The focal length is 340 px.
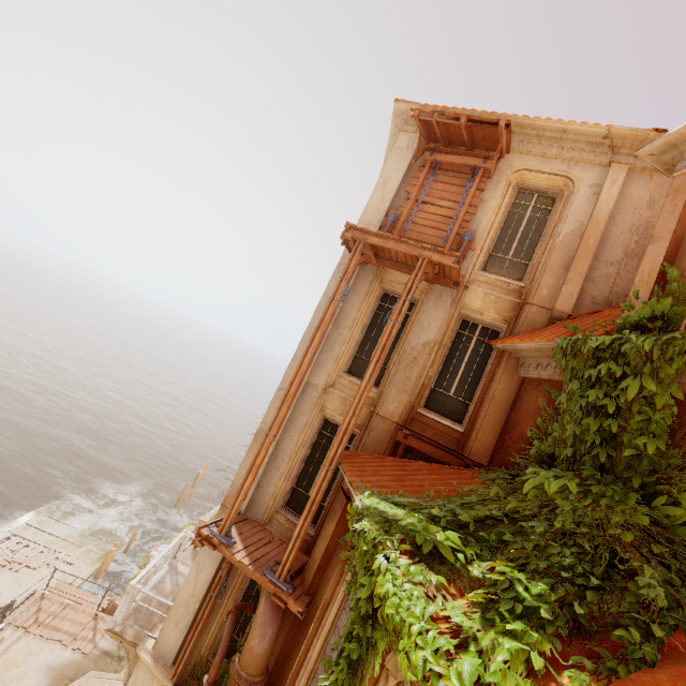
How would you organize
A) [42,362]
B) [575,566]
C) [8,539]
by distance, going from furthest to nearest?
[42,362]
[8,539]
[575,566]

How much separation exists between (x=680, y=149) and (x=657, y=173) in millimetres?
2515

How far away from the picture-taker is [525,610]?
9.68 feet

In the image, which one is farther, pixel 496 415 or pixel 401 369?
pixel 401 369

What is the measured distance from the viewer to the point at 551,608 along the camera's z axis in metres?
2.97

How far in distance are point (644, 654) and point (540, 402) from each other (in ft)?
15.2

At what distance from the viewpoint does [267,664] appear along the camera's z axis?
6230mm

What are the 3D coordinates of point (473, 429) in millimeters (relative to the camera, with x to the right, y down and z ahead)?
(2980, 1974, 7848)

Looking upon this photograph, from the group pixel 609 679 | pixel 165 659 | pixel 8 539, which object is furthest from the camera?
pixel 8 539

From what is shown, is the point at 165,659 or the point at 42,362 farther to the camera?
the point at 42,362

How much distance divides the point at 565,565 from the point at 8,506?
126ft

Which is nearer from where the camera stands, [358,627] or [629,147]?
[358,627]

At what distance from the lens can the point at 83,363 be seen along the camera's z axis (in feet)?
239

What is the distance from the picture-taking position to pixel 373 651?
4324 millimetres

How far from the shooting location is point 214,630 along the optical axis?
8.49 metres

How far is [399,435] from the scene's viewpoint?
809 cm

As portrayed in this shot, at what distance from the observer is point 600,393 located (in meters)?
5.06

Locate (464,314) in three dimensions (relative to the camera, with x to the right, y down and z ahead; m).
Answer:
(3.09, -0.72, 8.70)

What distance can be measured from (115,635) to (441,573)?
979 centimetres

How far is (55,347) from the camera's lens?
246 ft

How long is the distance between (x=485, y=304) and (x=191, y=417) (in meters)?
73.3

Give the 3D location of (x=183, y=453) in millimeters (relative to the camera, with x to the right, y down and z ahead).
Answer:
(-23957, 16697, 51625)

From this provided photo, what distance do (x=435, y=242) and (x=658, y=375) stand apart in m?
5.74
